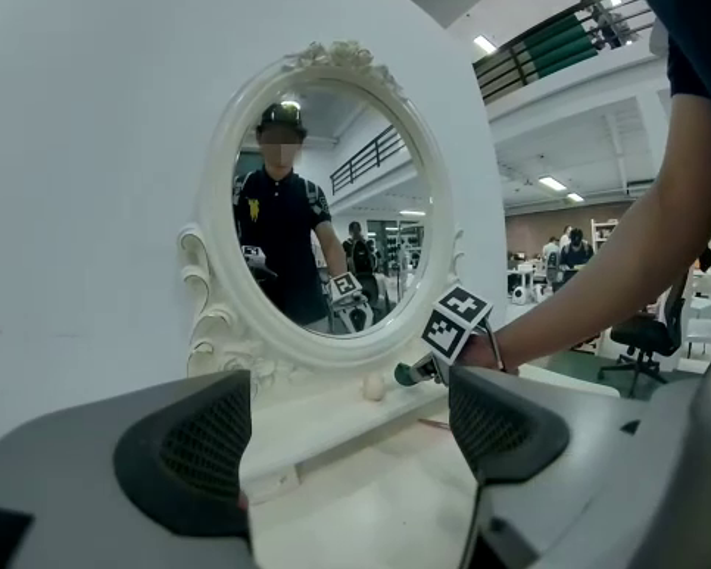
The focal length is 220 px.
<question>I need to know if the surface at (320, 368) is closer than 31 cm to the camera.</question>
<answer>No.</answer>
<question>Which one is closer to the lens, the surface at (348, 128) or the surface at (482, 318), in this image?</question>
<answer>The surface at (482, 318) is in front.</answer>
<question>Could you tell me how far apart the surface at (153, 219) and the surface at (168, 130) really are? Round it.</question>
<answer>That's roughly 16 cm.</answer>
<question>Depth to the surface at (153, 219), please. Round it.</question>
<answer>I'd estimate 27 cm.</answer>
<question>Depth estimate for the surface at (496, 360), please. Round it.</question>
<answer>The surface at (496, 360) sits about 27 cm away.</answer>
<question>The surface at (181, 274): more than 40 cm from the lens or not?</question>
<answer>No.</answer>
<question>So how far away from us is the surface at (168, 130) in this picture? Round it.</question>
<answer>I'd say 25 cm.</answer>
